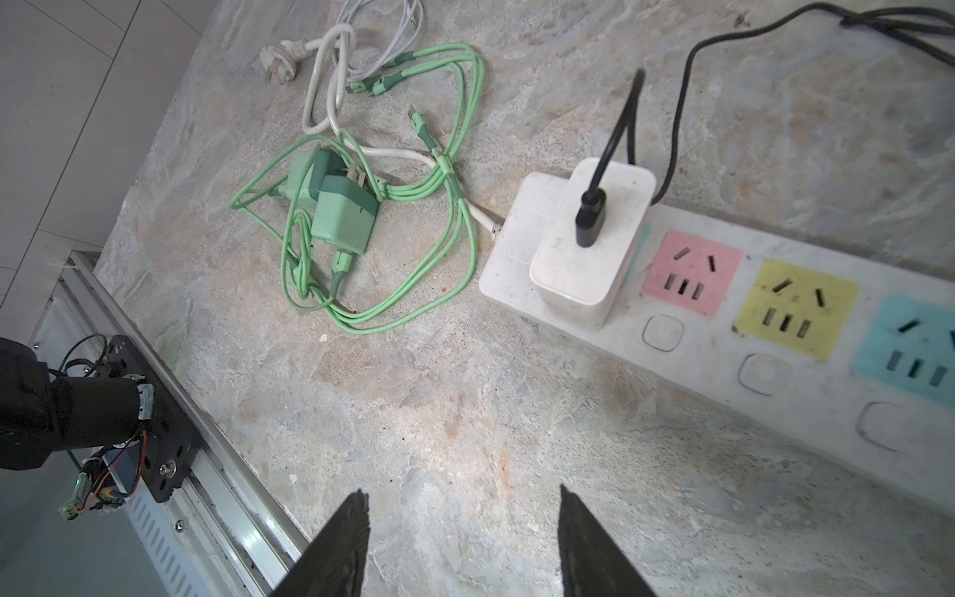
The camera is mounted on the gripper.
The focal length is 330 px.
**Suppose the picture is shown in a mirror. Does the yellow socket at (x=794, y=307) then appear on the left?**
yes

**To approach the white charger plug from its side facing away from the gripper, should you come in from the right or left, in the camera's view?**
right

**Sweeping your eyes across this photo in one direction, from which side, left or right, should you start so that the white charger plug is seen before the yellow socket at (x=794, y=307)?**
left

